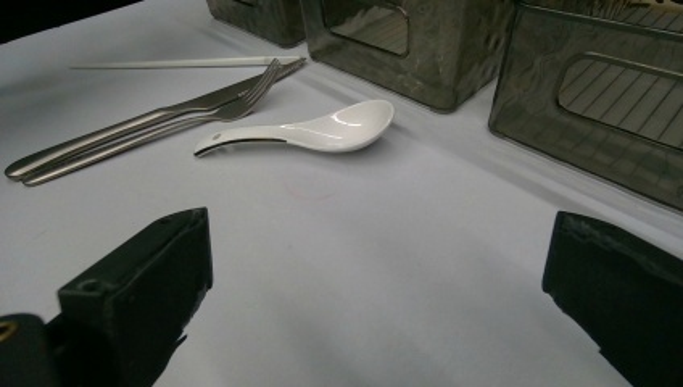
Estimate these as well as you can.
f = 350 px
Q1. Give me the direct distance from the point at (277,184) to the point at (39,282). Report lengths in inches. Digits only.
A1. 5.2

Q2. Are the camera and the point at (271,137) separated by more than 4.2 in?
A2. yes

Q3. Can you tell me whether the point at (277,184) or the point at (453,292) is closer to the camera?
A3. point at (453,292)

